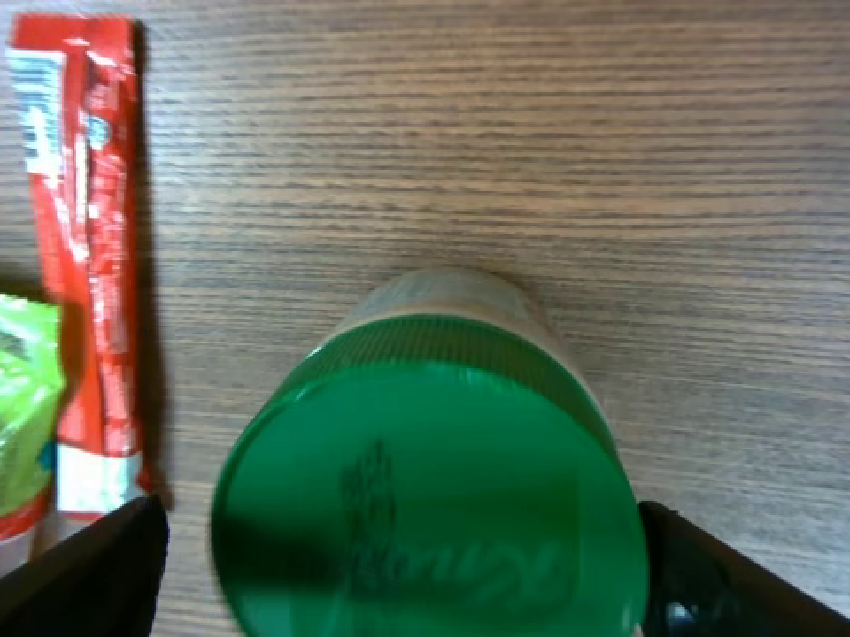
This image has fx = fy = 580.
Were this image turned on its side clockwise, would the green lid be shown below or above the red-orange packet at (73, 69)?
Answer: Below
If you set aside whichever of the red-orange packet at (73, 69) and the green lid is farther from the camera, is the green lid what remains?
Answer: Yes
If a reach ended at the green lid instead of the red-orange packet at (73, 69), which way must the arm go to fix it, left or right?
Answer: Left
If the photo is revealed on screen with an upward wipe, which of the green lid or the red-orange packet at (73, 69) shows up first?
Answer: The green lid
